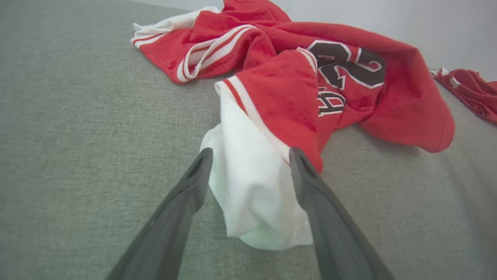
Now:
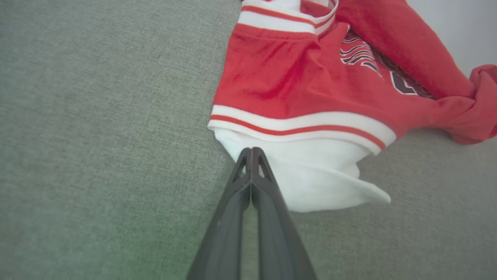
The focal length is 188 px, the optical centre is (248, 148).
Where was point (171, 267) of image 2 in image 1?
out of view
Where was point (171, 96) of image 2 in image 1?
[61, 215]
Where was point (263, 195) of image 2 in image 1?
on the gripper
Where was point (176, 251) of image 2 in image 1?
out of view
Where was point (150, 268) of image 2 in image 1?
out of view
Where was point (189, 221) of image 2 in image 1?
out of view
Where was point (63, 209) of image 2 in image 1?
out of view
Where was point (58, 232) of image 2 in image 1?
out of view
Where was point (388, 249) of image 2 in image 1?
out of view
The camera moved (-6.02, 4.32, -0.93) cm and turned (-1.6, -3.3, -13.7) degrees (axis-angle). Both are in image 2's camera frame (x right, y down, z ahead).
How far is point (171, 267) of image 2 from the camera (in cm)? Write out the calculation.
Match in image 1: out of view, so can't triangulate
Estimated depth ≈ 9.3 cm
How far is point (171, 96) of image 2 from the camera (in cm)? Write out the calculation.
Match in image 1: (61, 215)
Lens distortion: too large to triangulate
Estimated depth ≈ 12.0 cm
